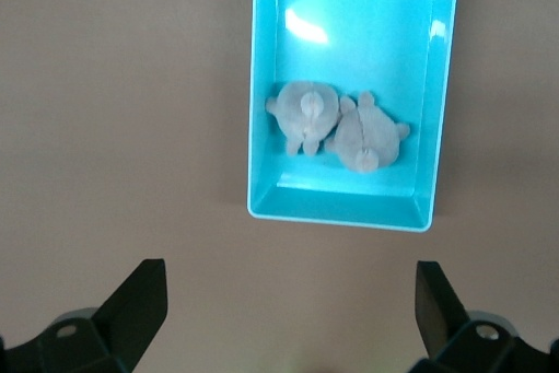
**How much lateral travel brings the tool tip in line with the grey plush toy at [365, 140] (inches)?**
About 2.9 inches right, I think.

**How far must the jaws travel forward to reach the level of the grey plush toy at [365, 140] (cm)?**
Still 40.9 centimeters.

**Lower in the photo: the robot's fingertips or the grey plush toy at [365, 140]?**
The robot's fingertips are lower in the photo.

